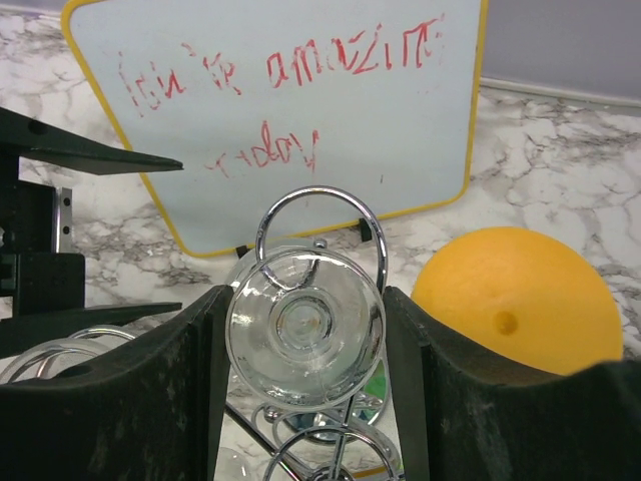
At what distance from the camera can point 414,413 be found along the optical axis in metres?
0.091

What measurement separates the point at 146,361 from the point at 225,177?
35.3 cm

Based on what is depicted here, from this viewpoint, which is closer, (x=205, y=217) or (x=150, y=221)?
(x=205, y=217)

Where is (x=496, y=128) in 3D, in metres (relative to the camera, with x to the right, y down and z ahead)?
(0.233, -0.154, 0.526)

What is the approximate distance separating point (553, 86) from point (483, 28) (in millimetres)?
253

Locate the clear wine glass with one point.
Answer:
(305, 325)

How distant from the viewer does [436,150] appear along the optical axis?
1.406 feet

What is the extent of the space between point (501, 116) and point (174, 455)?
1.857 feet

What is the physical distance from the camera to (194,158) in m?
0.392

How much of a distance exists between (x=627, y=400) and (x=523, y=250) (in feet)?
0.434

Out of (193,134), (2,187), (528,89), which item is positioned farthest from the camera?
(528,89)

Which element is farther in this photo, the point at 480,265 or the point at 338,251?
the point at 338,251

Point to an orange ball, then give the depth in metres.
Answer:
(516, 302), 0.147 metres

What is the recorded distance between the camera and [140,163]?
0.250m

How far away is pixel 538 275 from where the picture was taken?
148 mm

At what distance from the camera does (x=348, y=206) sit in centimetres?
46.1

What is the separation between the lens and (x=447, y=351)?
82mm

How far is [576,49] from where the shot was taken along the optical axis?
47.7 cm

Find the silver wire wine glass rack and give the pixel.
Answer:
(321, 214)

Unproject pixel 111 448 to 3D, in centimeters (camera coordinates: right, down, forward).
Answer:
(-3.4, 3.3, 6.2)
